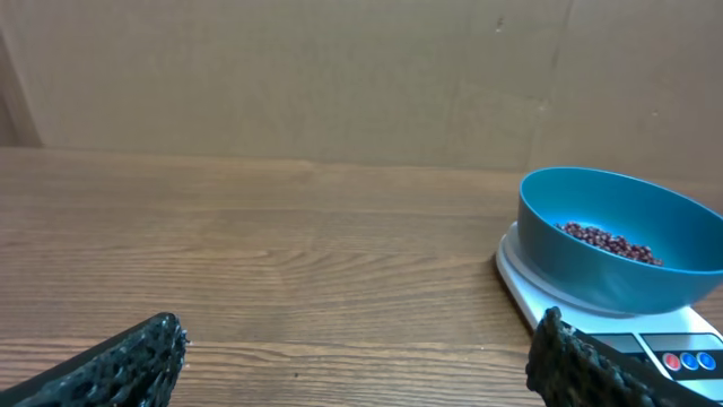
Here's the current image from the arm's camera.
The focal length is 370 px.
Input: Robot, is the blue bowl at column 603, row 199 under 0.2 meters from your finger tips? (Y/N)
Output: N
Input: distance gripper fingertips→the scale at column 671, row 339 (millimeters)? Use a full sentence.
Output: The gap between the jaw tips and the scale at column 671, row 339 is about 329 millimeters.
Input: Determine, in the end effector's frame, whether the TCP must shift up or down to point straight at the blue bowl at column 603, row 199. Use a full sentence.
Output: To aim directly at the blue bowl at column 603, row 199, the end effector must shift, in its own frame, down.
